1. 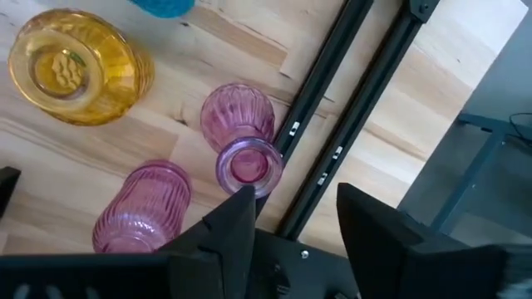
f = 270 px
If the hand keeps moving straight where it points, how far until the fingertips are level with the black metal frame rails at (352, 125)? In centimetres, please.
18.0
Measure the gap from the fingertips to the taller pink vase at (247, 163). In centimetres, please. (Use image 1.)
3.9
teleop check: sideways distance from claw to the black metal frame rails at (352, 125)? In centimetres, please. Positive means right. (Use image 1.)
+7.5
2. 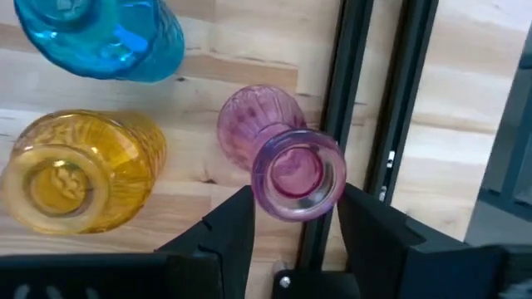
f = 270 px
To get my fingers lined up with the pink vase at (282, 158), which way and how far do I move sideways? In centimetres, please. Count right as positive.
-0.6
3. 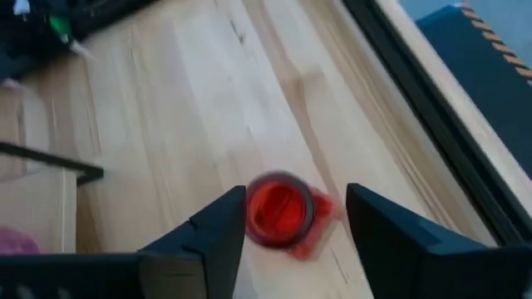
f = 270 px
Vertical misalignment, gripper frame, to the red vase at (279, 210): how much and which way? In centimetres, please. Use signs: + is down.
+2.0
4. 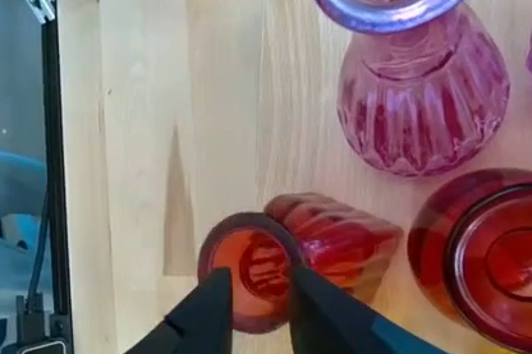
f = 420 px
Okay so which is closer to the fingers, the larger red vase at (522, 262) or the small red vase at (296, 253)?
small red vase
